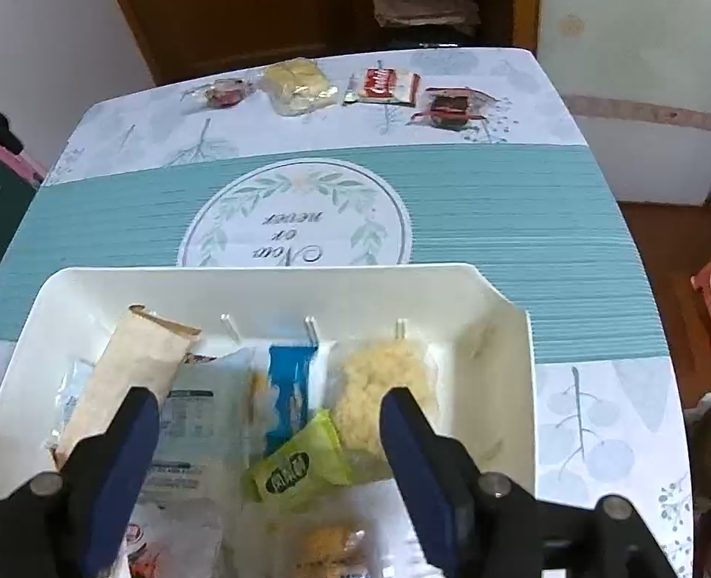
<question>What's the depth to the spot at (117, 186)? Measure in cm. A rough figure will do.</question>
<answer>about 45cm</answer>
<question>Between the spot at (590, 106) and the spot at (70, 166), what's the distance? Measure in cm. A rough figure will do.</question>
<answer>about 110cm</answer>
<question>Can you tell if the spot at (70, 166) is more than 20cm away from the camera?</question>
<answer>yes</answer>
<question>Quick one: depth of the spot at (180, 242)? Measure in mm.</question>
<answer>about 386mm</answer>
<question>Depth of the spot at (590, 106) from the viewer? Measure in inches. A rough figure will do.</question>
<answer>about 37in</answer>
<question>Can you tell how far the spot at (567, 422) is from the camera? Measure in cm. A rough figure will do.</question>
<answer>about 27cm</answer>
